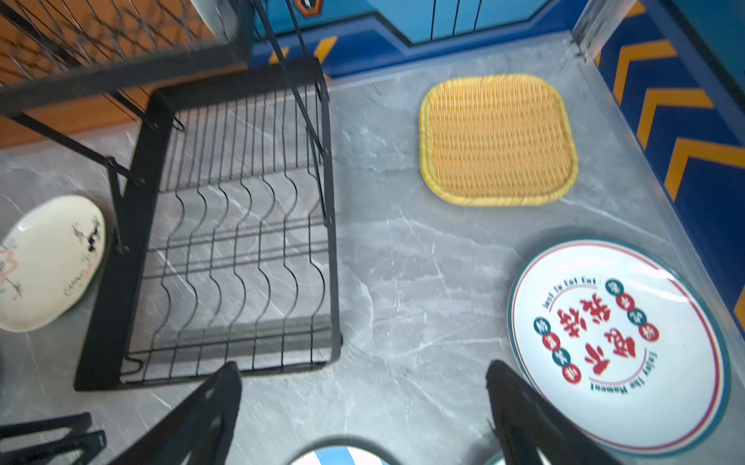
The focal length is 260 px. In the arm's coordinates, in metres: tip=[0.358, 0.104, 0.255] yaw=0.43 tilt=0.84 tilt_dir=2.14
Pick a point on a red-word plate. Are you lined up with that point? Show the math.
Red-word plate: at (617, 342)
Spot straight below the gripper: (395, 348)
Gap right in the picture ≈ 0.246 m
Gap up in the picture ≈ 0.008 m
Picture right, in the arm's axes = (cos(yaw), sin(yaw)) = (cos(0.43), sin(0.43)) = (0.909, 0.417)
Picture up, in the arm's axes = (-sin(yaw), cos(yaw)) = (-0.417, 0.909)
Move = gap right × picture right + gap up × picture up = 0.246 × (0.909, 0.417) + 0.008 × (-0.417, 0.909) = (0.220, 0.110) m
Goal = tip + move = (0.358, 0.104) + (0.220, 0.110) = (0.578, 0.214) m
Distance to move = √(0.220² + 0.110²) = 0.246 m
Lined up (within 0.02 m)? 0.246 ≥ 0.02, so no
